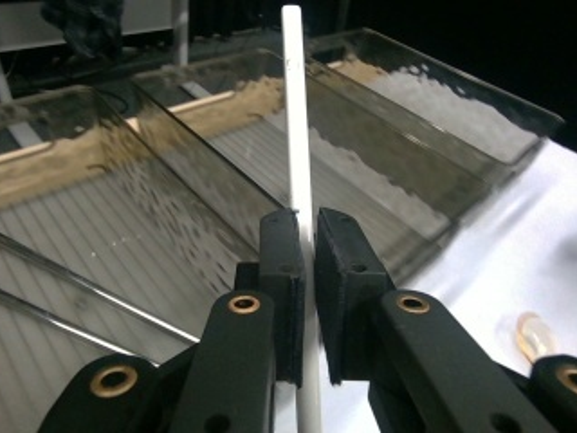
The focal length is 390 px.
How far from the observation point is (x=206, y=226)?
23.4cm

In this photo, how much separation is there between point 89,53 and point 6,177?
775 mm

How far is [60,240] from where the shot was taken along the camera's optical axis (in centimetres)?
27.4

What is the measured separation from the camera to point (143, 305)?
0.822 ft

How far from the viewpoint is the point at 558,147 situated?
0.536m

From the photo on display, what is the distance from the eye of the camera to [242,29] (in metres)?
2.326

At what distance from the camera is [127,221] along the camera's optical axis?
300 mm

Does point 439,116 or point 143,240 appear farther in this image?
point 439,116

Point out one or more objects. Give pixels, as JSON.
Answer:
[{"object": "chopstick", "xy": [298, 136]}]

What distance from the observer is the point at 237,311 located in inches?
2.63

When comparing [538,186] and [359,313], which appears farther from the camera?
[538,186]

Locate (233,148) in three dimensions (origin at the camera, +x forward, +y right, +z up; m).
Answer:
(0.395, -0.057, 0.069)

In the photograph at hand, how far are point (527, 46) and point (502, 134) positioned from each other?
1.970 feet

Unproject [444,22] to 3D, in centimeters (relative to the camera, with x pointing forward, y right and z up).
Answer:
(103.9, 40.7, 50.8)

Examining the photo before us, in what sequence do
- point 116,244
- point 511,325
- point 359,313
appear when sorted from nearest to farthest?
1. point 359,313
2. point 116,244
3. point 511,325

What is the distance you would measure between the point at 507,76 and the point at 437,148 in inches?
29.83

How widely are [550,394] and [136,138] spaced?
262mm

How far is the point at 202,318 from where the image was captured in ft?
0.829
